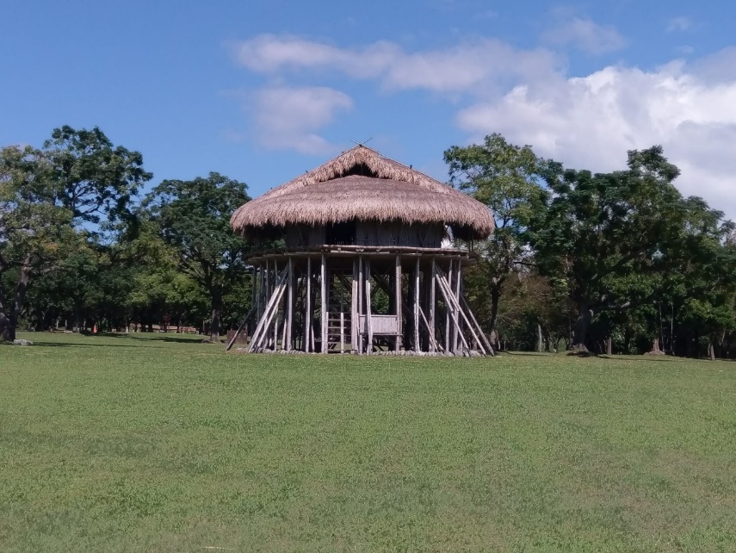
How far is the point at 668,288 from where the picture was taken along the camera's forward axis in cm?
4553

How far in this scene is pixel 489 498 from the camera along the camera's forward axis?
859cm

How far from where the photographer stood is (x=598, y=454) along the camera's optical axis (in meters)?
11.0

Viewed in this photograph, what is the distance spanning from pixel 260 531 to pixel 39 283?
65419mm

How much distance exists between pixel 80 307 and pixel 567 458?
7074 cm

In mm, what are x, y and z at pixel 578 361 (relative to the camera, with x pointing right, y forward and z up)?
(7728, 34781, -3120)

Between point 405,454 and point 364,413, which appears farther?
point 364,413

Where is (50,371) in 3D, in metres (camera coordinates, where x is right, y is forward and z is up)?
(-7.17, 21.34, -2.15)

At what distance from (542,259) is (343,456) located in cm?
3268

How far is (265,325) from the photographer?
1387 inches

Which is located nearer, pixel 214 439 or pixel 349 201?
pixel 214 439

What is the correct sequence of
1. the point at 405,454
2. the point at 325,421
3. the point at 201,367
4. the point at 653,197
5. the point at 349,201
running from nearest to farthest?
the point at 405,454, the point at 325,421, the point at 201,367, the point at 349,201, the point at 653,197

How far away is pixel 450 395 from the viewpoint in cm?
1738

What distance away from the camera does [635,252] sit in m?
43.2

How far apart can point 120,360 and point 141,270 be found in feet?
160

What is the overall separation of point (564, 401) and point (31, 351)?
19862 mm

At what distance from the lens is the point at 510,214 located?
43781mm

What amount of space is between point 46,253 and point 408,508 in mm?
29671

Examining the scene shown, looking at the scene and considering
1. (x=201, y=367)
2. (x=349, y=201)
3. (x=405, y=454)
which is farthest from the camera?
(x=349, y=201)

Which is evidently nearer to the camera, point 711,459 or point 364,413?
point 711,459

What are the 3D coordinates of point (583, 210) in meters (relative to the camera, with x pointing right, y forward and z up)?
(9.60, 42.19, 2.94)

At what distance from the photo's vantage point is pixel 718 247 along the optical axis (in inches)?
1688

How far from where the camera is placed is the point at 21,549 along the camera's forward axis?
6.86 m
